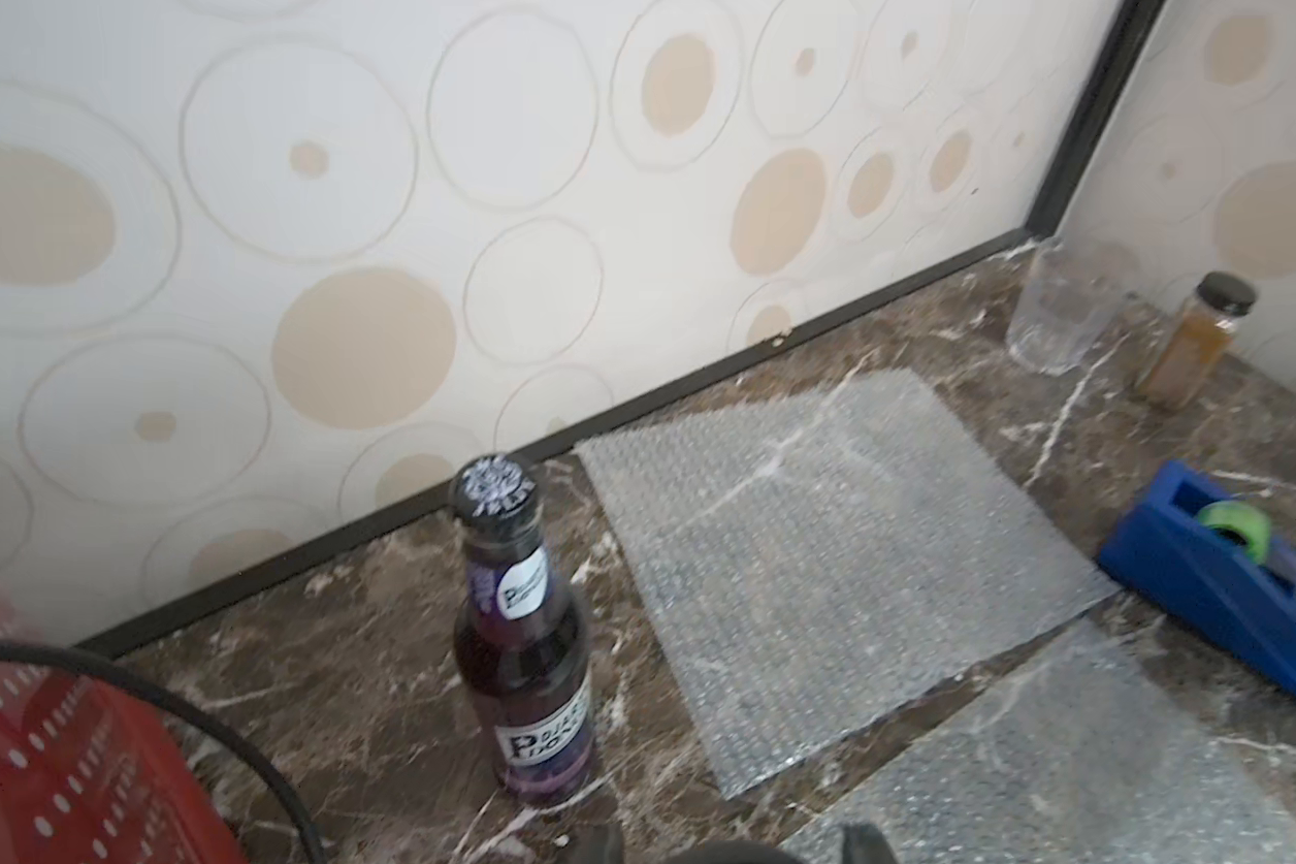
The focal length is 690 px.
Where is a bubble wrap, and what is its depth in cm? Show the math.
Location: (844, 556)
Edges: (794, 396), (920, 694)
Apparent span = √((920 - 794)² + (694 - 396)²) = 324 px
Real span ≈ 24.3 cm
Depth = focal length · real span / apparent span = 690 · 24.3 / 324 = 51.8 cm
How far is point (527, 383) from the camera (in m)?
0.517
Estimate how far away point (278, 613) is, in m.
0.408
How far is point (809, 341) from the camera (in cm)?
66.1
